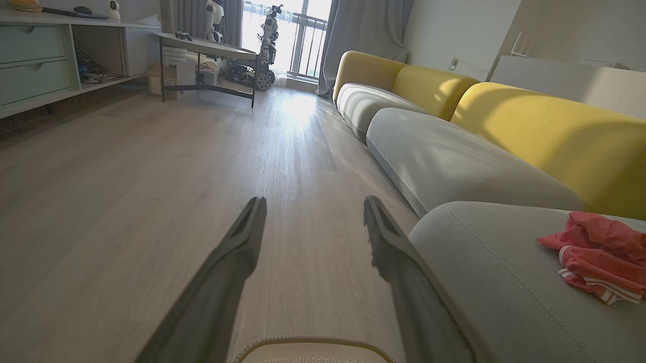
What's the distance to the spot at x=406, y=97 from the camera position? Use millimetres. approx. 2436 mm
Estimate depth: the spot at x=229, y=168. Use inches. approx. 47.1 in
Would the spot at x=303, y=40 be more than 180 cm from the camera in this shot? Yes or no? yes
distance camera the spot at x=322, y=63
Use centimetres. approx. 336.7 cm
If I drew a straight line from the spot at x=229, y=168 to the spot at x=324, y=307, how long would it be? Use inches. approx. 31.4 in
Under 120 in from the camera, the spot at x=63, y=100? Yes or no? yes
